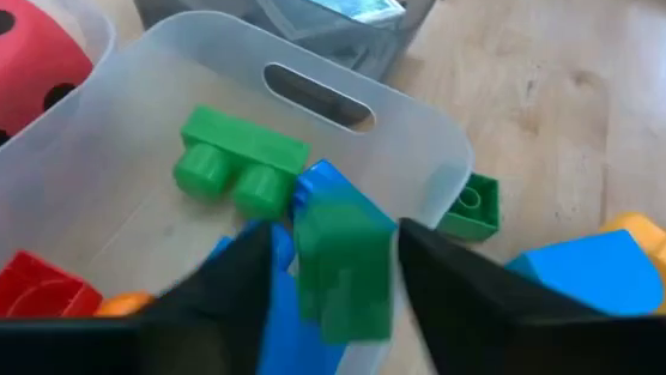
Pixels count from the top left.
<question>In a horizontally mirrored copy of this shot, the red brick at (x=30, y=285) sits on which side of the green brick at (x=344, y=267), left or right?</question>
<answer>right</answer>
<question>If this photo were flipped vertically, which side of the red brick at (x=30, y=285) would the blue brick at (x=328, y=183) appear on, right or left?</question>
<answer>right</answer>
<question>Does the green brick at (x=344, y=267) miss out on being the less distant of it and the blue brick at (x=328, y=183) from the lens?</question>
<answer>no</answer>
